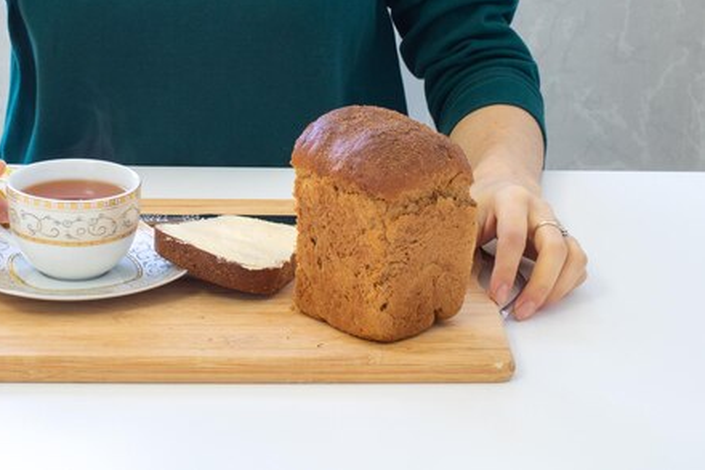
Planning a pinch grasp on the loaf of brown bread seen at (x=380, y=223): how wide is it? Answer in cm.
Maybe 11.3 centimetres.
What's the as-the-crow-flies distance from the white saucer seen at (x=40, y=286) to the white teacup seen at (x=69, y=220)? Answer in cm.
Best guess: 5.1 centimetres.
